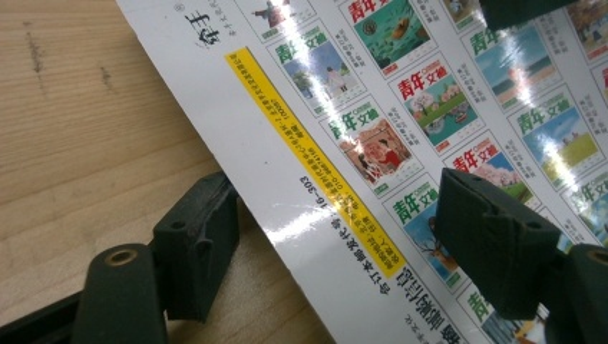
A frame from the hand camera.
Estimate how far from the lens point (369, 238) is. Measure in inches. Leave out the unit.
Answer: 3.6
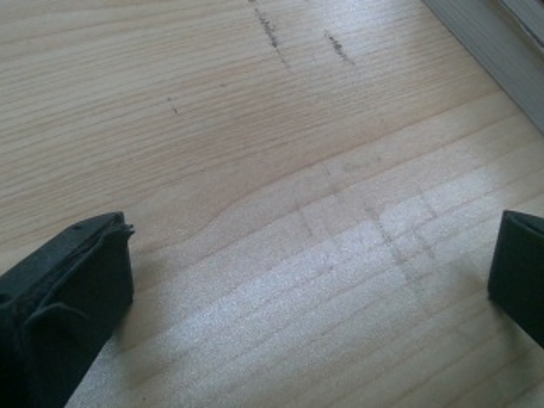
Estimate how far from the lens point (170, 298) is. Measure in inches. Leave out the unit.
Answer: 3.9
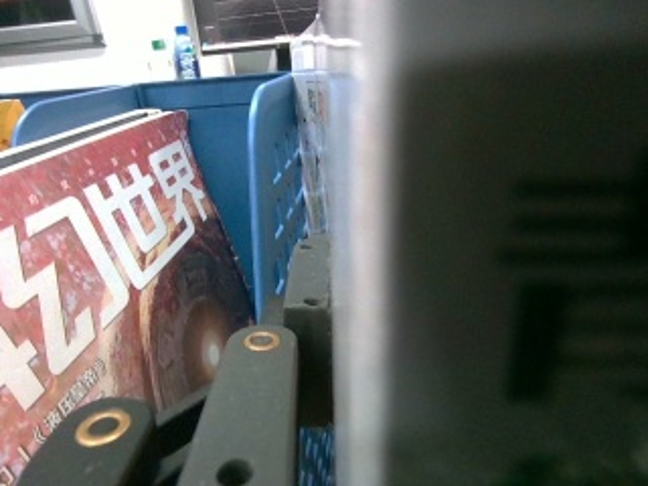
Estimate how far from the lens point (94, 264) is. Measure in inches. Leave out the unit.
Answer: 5.5
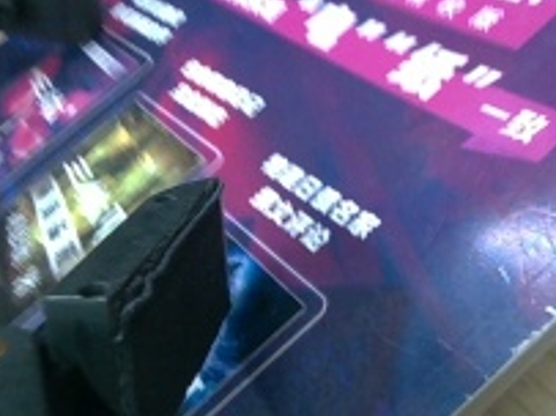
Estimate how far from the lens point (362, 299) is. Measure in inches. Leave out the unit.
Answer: 3.3
